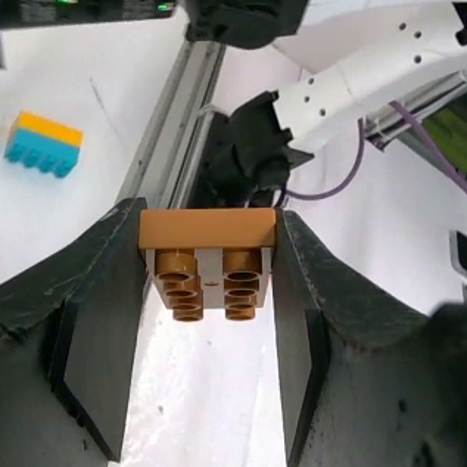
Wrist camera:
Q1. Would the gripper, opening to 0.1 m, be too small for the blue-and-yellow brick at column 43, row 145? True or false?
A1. False

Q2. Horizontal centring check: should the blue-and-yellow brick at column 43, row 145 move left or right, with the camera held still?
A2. right

